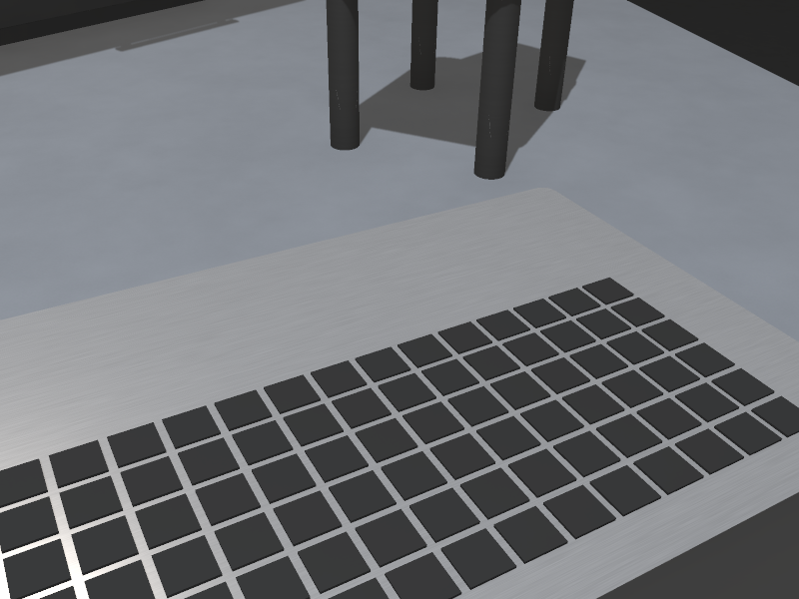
Please report how much more distance separates the camera from the point at (783,71) than from the point at (752,395). Measure in inches. Use a full sentence.
=> The depth gap between the point at (752,395) and the farther point at (783,71) is 136.4 inches.
Please report how much more distance separates the camera from the point at (303,213) than from the point at (107,490). Measure in inches. Use a full sentence.
=> The depth gap between the point at (107,490) and the farther point at (303,213) is 7.5 inches.
Please report how much more distance separates the camera from the point at (416,48) than from the point at (74,463). Measure in inches. Use a full sentence.
=> The depth gap between the point at (74,463) and the farther point at (416,48) is 13.3 inches.
So how far away from us is the point at (501,81) in this picture, in inches? Use a full sentence.
=> Measured from the camera, the point at (501,81) is 18.0 inches away.
I want to know how far the point at (74,463) is from the point at (303,213). Measure in inches. Use a full sentence.
=> distance from the point at (74,463) to the point at (303,213) is roughly 8.4 inches
